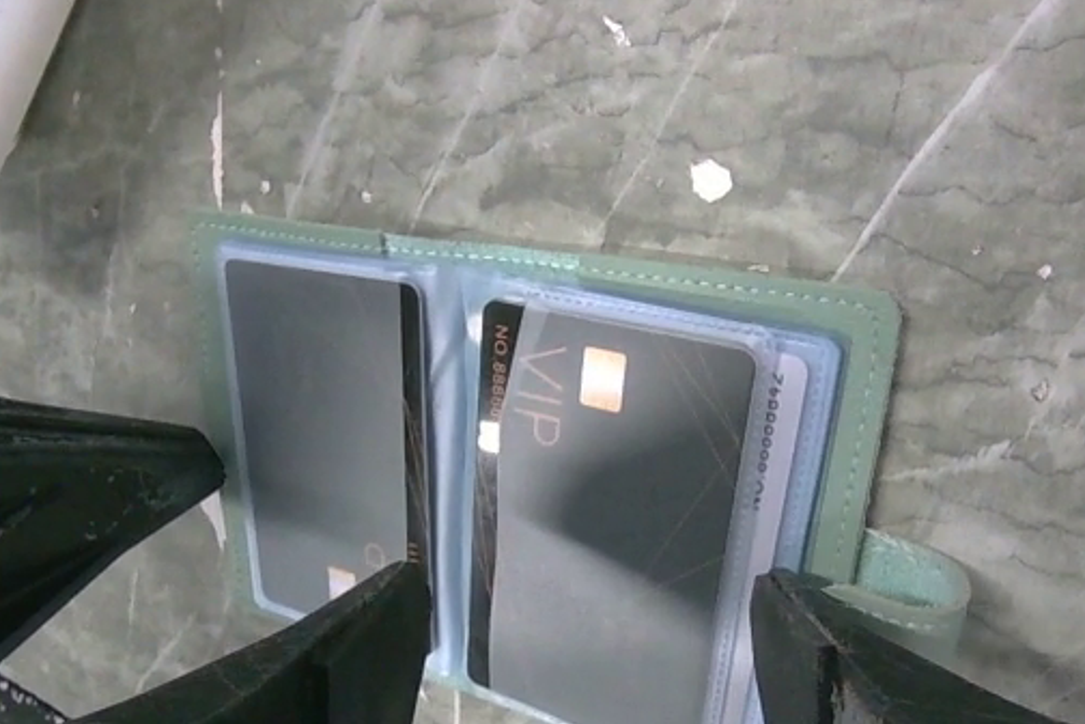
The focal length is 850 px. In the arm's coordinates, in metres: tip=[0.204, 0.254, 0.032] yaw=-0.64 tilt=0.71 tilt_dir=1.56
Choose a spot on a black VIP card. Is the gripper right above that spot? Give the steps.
Black VIP card: pixel (612, 423)
Spot straight below the gripper: (636, 550)
Offset right in the image ≈ -0.005 m
Offset up in the image ≈ 0.024 m
Image right, in the arm's axes = (cos(yaw), sin(yaw)) = (cos(-0.64), sin(-0.64)) = (0.802, -0.597)
Image up, in the arm's axes = (-sin(yaw), cos(yaw)) = (0.597, 0.802)
Move = offset right * image right + offset up * image up = -0.005 * (0.802, -0.597) + 0.024 * (0.597, 0.802) = (0.010, 0.022) m
Target = tip + move = (0.204, 0.254) + (0.010, 0.022) = (0.214, 0.276) m
Length of the move = sqrt(0.010^2 + 0.022^2) = 0.024 m
Lined up (within 0.02 m)? 0.024 >= 0.02, so no
